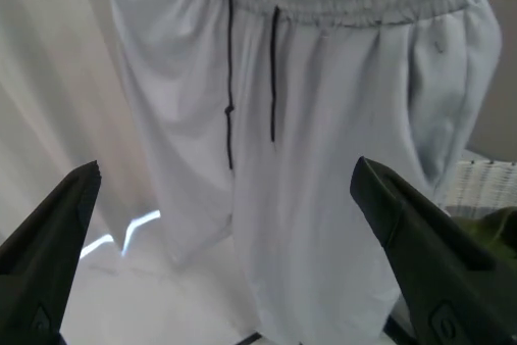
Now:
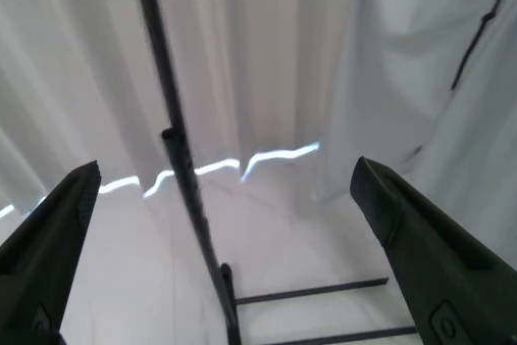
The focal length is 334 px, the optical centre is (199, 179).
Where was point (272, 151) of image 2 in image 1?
[147, 214]
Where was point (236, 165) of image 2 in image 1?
[112, 240]
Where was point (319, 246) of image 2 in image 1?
[213, 303]
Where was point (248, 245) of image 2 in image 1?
[141, 327]
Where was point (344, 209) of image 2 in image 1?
[227, 255]
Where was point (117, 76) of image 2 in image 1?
out of view
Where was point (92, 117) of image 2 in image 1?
out of view
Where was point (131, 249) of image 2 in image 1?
out of view
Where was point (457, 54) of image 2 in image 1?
[222, 140]
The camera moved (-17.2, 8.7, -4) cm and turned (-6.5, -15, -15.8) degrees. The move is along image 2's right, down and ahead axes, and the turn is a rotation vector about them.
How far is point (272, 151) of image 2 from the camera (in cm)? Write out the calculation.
In image 1: (147, 214)
Lens distortion: small
Without the rotation = (147, 214) rotated by (6.5, 15, 15.8) degrees = (232, 173)
Disparity in x = 232 - 272 = -40 px
Pixels from centre = 232 - 199 = 33 px
Depth = (focal length · move right - pixels from centre · move ahead) / disparity = (334 · (-17.2) - 33 · (-4)) / (-40) = (-5744.8 - (-132)) / (-40) = -5612.8 / (-40) = 140.3 cm
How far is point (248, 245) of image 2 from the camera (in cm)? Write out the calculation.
In image 1: (141, 327)
Lens distortion: small
Without the rotation = (141, 327) rotated by (6.5, 15, 15.8) degrees = (198, 273)
Disparity in x = 198 - 248 = -50 px
Pixels from centre = 198 - 199 = -1 px
Depth = (focal length · move right - pixels from centre · move ahead) / disparity = (334 · (-17.2) - (-1) · (-4)) / (-50) = (-5744.8 - 4) / (-50) = -5748.8 / (-50) = 115.0 cm
